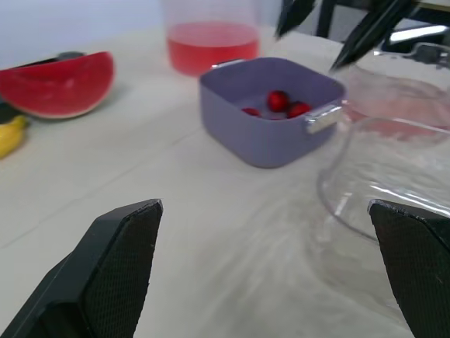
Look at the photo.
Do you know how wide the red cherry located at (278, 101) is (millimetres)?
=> Probably around 30 mm.
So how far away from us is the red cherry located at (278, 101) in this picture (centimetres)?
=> Its depth is about 40 cm.
